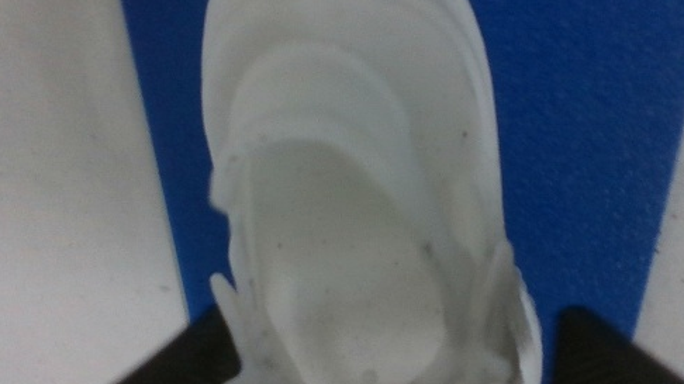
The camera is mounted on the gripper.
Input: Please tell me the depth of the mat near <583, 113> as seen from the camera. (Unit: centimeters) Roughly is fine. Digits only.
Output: 12
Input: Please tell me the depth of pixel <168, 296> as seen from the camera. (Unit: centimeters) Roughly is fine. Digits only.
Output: 15
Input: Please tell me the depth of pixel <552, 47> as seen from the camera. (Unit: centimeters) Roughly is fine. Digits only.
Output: 12
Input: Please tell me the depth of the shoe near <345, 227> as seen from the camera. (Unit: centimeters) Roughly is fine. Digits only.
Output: 13
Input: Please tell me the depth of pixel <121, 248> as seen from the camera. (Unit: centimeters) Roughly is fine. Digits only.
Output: 15
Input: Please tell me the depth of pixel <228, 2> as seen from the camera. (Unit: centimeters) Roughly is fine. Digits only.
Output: 12
